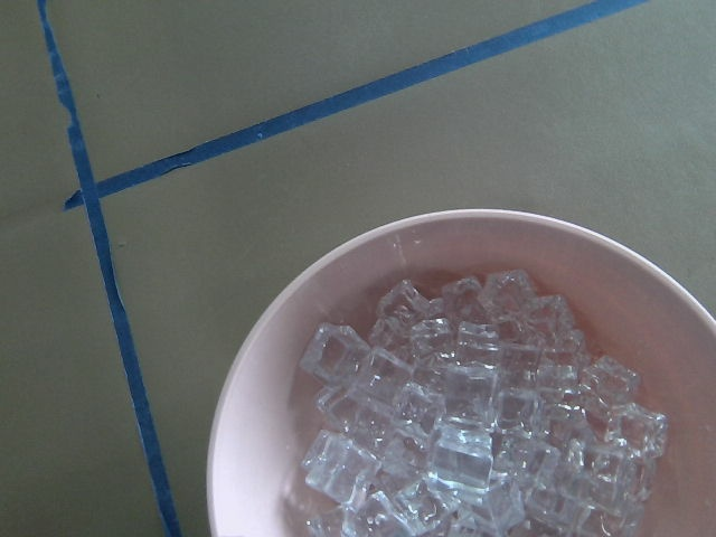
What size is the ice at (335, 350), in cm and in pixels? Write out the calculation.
Real span ≈ 2.9 cm
Opposite edges: (319, 377), (351, 327)
Span in pixels = √((351 − 319)² + (377 − 327)²) = 59 px
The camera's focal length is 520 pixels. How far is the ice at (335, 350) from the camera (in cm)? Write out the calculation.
Distance from the camera = focal length × real span / span in pixels = 520 × 2.9 / 59 = 25.6 cm
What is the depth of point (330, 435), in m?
0.248
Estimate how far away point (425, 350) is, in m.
0.249
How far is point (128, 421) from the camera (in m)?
0.310
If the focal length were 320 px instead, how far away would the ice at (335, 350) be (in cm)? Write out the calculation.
Distance from the camera = focal length × real span / span in pixels = 320 × 2.9 / 59 = 15.7 cm
